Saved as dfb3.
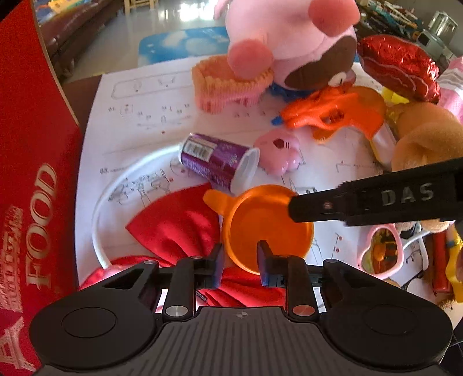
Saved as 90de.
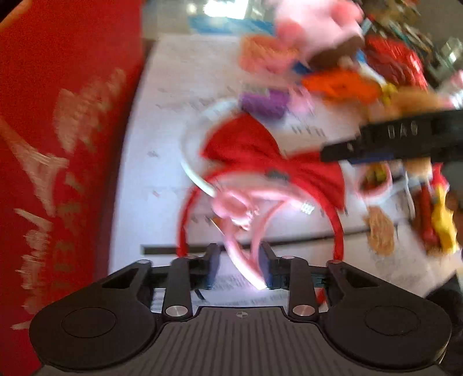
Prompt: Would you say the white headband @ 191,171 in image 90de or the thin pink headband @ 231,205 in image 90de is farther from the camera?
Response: the white headband

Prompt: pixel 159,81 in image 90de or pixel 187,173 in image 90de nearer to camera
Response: pixel 187,173 in image 90de

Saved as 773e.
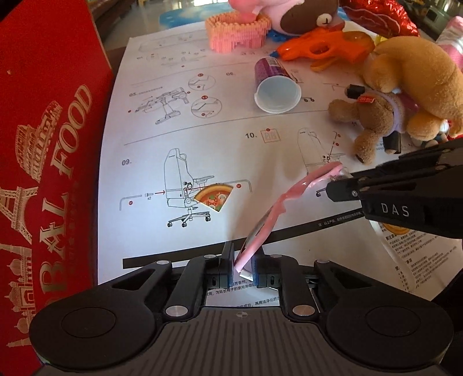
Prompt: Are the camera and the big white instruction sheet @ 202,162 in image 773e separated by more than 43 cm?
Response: no

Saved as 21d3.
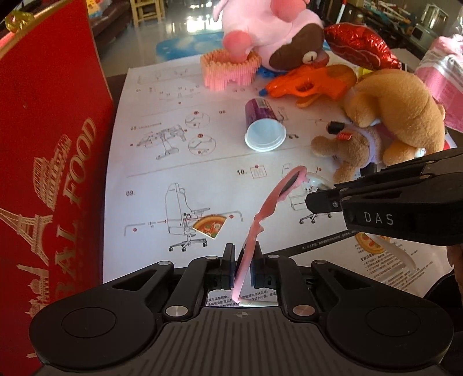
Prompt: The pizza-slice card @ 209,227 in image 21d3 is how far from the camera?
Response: 22.5 cm

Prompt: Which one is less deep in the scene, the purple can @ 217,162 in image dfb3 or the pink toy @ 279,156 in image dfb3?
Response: the purple can

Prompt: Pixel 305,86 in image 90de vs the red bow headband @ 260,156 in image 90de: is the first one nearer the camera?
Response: no

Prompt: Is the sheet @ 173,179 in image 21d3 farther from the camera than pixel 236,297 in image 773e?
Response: yes

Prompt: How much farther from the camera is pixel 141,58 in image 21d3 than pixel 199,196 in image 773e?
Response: 110.4 cm

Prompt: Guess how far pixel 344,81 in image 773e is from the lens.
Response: 25.7 cm

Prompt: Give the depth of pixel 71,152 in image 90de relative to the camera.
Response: 14.1 cm

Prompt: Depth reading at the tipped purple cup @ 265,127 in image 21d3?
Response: 24.8 cm

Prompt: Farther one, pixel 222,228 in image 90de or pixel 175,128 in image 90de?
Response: pixel 175,128 in image 90de

